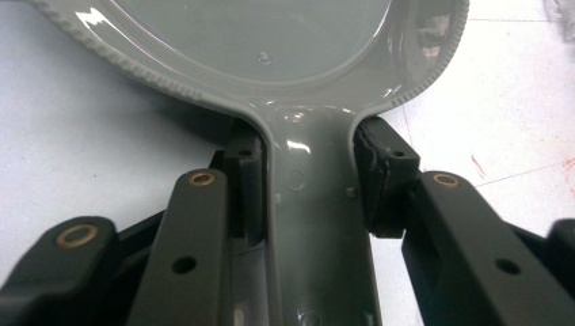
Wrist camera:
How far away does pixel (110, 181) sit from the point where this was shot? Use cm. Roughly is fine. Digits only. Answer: 9
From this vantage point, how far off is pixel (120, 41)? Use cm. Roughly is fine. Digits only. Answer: 8
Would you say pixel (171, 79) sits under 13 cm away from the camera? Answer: yes
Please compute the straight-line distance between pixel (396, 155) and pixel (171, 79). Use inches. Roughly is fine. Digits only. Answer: 3
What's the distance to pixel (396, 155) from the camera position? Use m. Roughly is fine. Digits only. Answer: 0.08
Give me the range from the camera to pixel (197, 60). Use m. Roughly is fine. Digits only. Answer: 0.10
